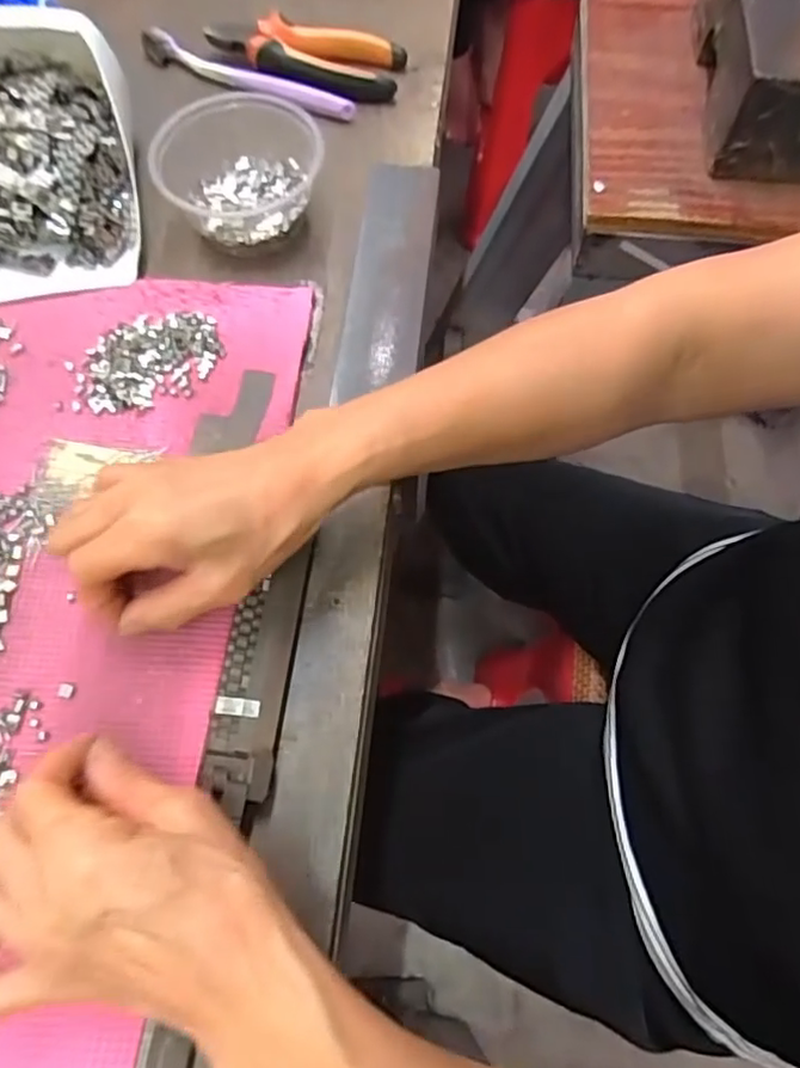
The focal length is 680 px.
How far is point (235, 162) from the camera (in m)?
0.424
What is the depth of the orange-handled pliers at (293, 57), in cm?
51.4
